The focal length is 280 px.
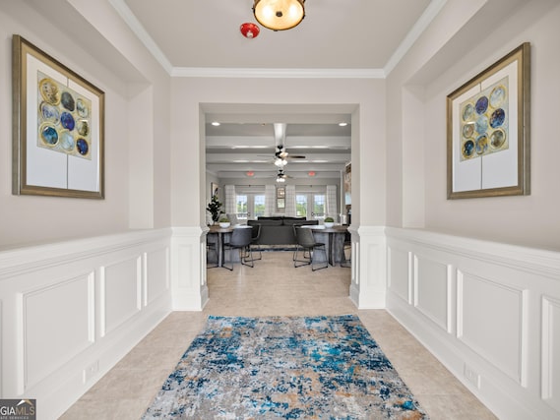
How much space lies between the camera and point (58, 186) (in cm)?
189

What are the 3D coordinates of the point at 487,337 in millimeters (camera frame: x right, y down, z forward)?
(1262, 776, 1661)

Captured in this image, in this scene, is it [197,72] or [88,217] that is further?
[197,72]

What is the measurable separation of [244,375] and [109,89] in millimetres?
2644

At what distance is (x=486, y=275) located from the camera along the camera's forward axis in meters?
1.68

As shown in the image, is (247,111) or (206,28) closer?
(206,28)

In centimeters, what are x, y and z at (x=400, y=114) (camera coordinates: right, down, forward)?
(126, -100, 289)

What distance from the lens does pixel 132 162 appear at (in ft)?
9.29

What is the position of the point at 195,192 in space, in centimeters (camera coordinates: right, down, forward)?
(-97, -20, 326)

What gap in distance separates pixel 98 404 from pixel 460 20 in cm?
339

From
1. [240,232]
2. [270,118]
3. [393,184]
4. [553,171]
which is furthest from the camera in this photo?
[240,232]

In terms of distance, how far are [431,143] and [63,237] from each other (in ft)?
10.5

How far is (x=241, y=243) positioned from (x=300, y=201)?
8647 millimetres

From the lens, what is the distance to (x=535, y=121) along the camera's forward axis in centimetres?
157

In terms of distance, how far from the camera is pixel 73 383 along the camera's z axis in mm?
1746

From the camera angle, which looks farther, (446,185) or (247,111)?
(247,111)

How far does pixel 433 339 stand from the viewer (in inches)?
87.3

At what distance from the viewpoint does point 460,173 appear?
224 centimetres

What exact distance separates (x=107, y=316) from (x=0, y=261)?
980 millimetres

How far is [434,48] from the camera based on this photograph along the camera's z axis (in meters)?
2.22

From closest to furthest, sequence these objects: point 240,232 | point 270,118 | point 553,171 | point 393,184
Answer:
point 553,171
point 393,184
point 270,118
point 240,232

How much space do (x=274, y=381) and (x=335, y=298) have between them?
190 centimetres

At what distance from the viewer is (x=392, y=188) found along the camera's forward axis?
3087 millimetres
